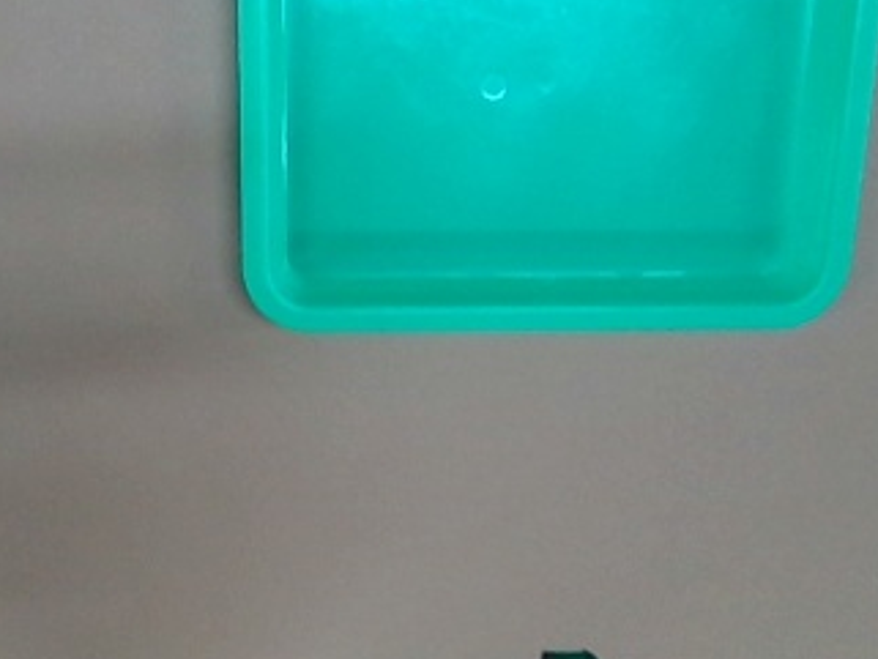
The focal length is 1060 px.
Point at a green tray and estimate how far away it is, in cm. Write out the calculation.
Pixel: (556, 58)
Edges: (242, 73), (873, 73)
Apparent span = 873 - 242 = 631 px
Physical span ~ 33.0 cm
Depth = focal length * physical span / apparent span = 1060 * 33.0 / 631 = 55.4 cm
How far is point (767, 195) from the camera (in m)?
0.592
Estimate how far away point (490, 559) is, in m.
0.648
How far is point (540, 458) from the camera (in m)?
0.631
